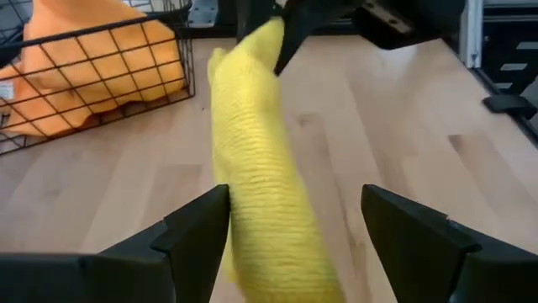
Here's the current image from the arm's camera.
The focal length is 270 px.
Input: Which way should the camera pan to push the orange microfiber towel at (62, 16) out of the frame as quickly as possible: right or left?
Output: right
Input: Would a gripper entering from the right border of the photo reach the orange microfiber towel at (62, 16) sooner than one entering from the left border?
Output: no
